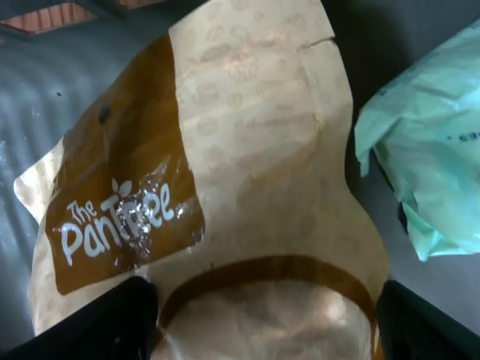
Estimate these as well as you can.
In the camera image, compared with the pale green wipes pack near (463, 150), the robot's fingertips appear lower.
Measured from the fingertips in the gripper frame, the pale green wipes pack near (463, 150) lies 5 centimeters right, 4 centimeters up and 0 centimeters forward.
